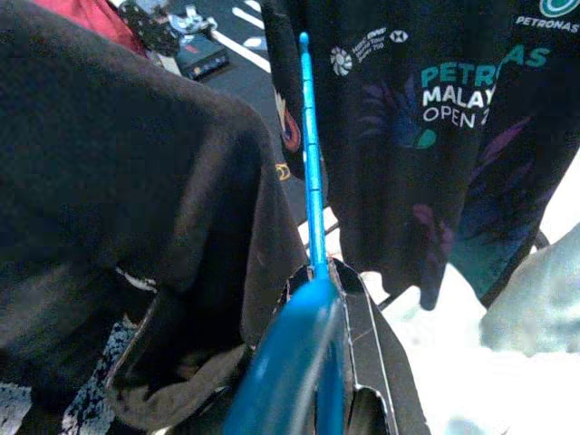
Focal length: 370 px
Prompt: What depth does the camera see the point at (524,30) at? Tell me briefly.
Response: Somewhere near 33.3 cm.

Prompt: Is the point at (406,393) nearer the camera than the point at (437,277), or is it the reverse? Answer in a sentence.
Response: It's the point at (406,393).

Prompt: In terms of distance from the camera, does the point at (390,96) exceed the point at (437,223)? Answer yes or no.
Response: no

